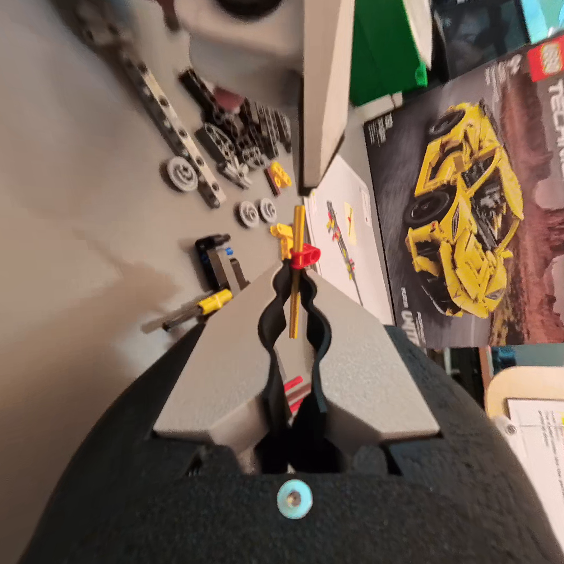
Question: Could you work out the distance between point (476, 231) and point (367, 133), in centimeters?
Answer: 23.3 centimeters

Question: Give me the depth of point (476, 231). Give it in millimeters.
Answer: 395 millimeters

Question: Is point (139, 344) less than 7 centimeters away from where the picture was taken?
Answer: No

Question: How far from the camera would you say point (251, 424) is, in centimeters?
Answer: 6.7 centimeters

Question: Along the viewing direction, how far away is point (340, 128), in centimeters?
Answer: 10.7 centimeters

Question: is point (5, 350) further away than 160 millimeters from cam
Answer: No

